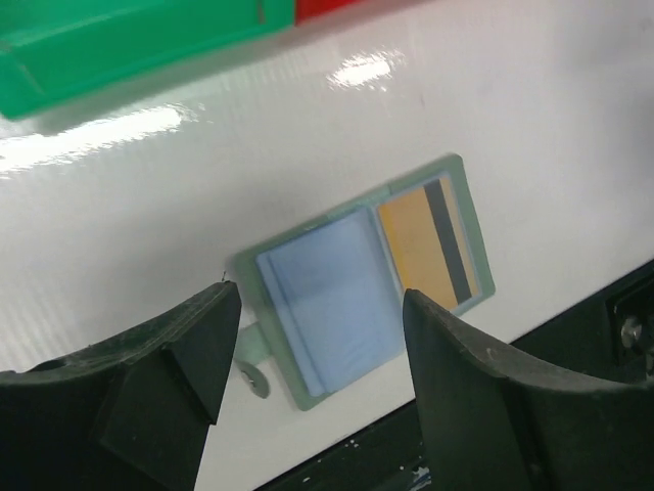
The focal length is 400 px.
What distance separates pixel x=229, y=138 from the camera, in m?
0.201
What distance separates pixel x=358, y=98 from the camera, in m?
0.225
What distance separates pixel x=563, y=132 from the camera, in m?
0.294
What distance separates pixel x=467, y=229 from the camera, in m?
0.267
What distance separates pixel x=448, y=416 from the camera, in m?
0.088
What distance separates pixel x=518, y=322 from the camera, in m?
0.305
